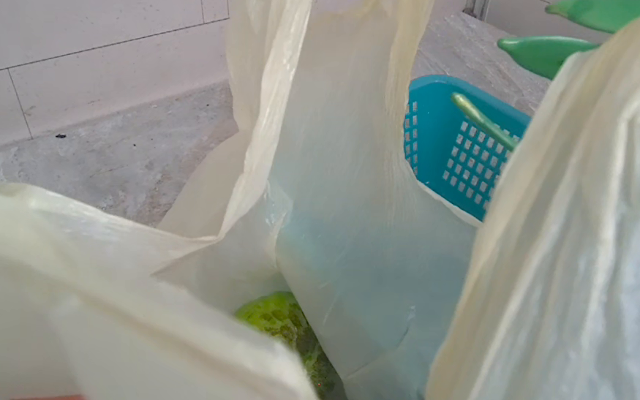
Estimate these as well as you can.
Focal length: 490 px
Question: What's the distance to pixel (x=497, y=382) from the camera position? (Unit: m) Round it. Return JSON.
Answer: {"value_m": 0.07}

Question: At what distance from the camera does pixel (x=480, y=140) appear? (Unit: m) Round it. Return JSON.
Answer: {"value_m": 0.48}

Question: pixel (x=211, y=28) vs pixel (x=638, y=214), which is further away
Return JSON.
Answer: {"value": "pixel (x=211, y=28)"}

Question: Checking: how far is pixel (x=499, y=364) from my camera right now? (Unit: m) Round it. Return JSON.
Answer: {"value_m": 0.07}

